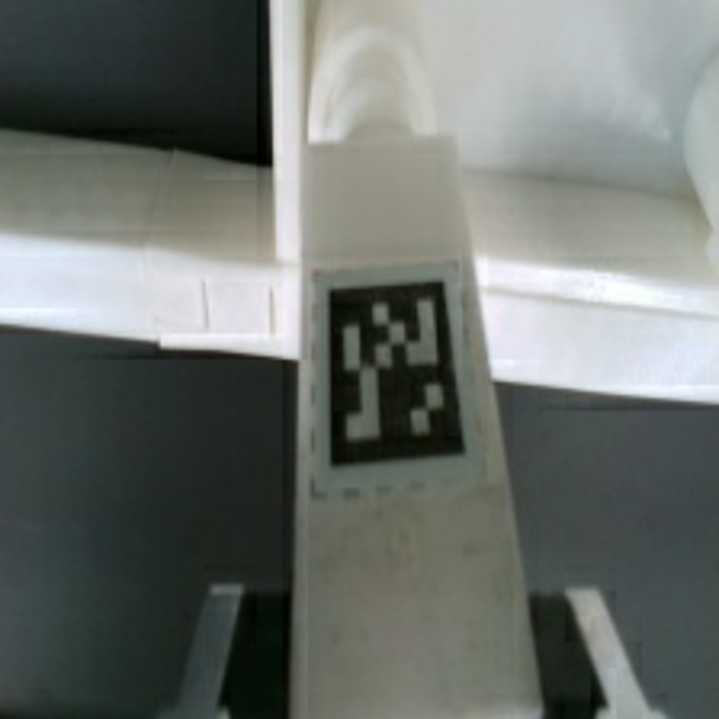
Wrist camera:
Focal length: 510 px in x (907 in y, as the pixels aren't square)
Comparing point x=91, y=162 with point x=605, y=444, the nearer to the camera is point x=91, y=162.
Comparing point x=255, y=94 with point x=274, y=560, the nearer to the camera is point x=255, y=94.
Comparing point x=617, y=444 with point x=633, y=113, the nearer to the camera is point x=633, y=113.
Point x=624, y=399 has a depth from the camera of 216 mm.
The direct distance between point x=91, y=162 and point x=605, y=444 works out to 212 mm.
